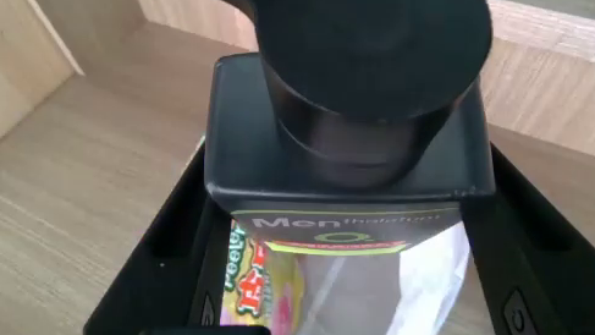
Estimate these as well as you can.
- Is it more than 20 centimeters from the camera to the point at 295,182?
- no
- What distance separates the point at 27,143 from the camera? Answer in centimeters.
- The camera is 49.6 centimeters from the point at 27,143.
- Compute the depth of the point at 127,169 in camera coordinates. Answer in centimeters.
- The camera is 47.1 centimeters from the point at 127,169.
